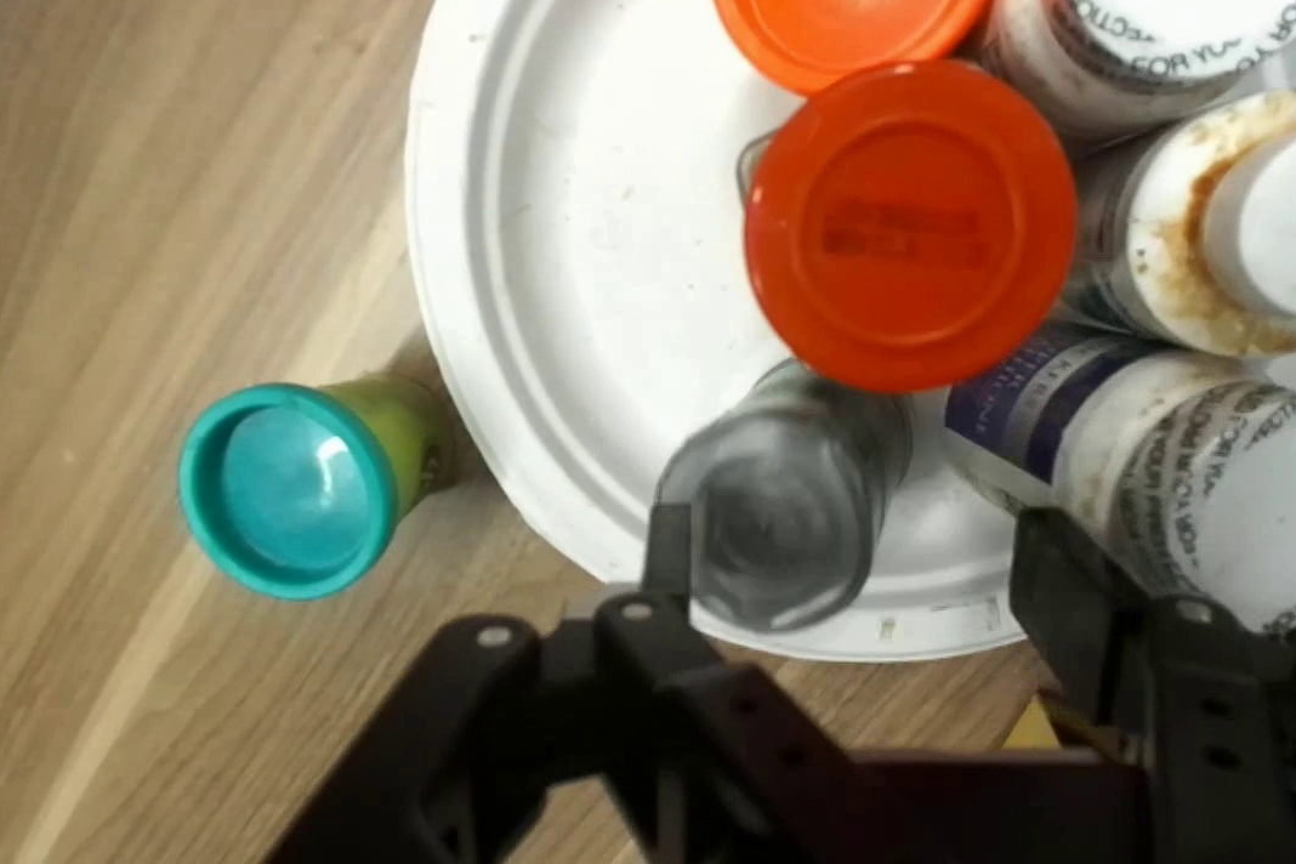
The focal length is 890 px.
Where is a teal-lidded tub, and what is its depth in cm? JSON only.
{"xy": [288, 489], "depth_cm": 20.6}
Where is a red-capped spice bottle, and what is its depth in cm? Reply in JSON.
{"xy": [915, 226], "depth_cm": 11.6}
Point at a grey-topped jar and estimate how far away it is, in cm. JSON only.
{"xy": [783, 524], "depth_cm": 15.8}
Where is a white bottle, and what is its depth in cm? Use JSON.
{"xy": [1255, 511], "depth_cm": 12.8}
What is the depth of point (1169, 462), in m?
0.131
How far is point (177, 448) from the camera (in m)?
0.264
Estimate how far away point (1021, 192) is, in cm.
11.2
